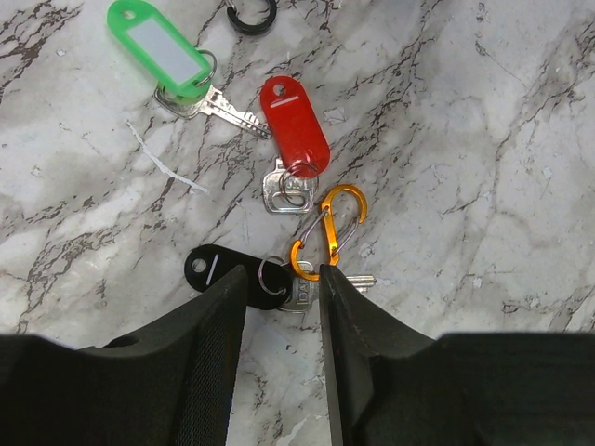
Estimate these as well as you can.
In a copy of this image mirrored top-to-bottom, is the green key tag at pixel [160, 46] to the left or right of the red key tag at pixel [304, 150]?
A) right
B) left
B) left
If you subtract the horizontal image position of the green key tag at pixel [160, 46] from that of the red key tag at pixel [304, 150], measured from the left edge, is the result positive?
A) yes
B) no
A) yes
If you slide a sheet of paper up over the printed photo from its bottom edge, which of the green key tag at pixel [160, 46] or the red key tag at pixel [304, 150] gets hidden first?
A) the red key tag
B) the green key tag
A) the red key tag
